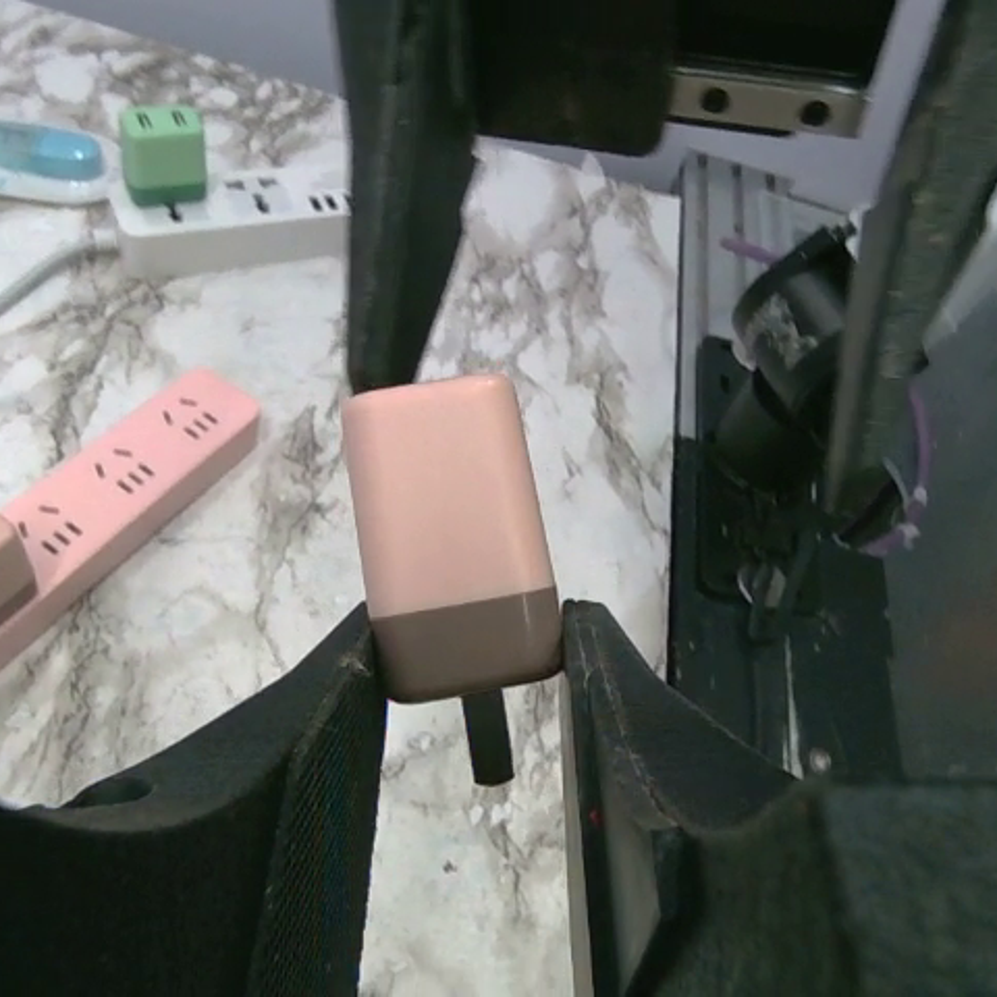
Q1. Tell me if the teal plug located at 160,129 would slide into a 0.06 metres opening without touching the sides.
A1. Yes.

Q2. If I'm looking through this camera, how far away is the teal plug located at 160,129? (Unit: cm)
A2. Approximately 47.0 centimetres.

